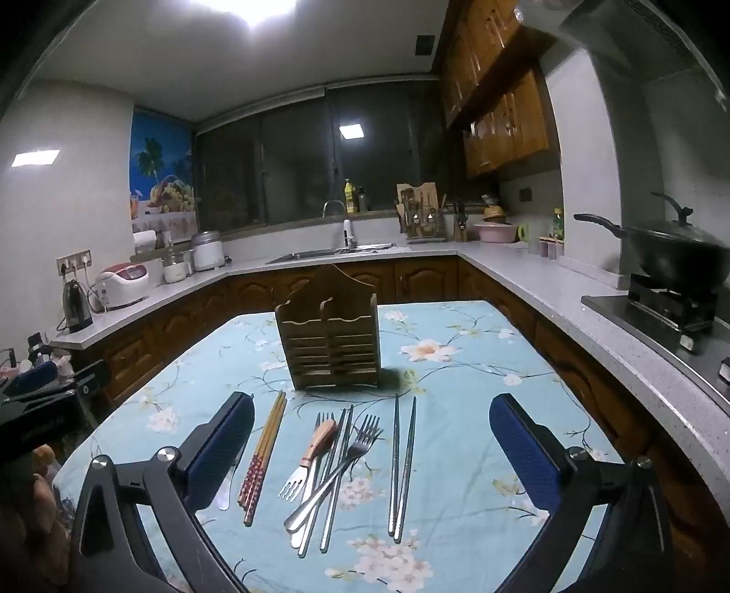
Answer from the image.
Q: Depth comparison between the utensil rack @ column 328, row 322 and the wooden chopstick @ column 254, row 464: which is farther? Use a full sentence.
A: Between the utensil rack @ column 328, row 322 and the wooden chopstick @ column 254, row 464, the greater distance from the camera belongs to the utensil rack.
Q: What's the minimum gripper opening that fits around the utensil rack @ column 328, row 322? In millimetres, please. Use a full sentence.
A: The width of the utensil rack @ column 328, row 322 is 148 mm.
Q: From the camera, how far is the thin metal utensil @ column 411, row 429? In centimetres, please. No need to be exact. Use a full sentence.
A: From the viewpoint of this photo, the thin metal utensil @ column 411, row 429 is 32 cm away.
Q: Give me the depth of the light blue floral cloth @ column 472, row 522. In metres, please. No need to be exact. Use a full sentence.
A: The light blue floral cloth @ column 472, row 522 appears at a camera distance of 0.19 m.
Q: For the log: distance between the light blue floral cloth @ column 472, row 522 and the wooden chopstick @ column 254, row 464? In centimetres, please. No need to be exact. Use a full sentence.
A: The estimated distance from the wooden chopstick @ column 254, row 464 to the light blue floral cloth @ column 472, row 522 is 24 cm.
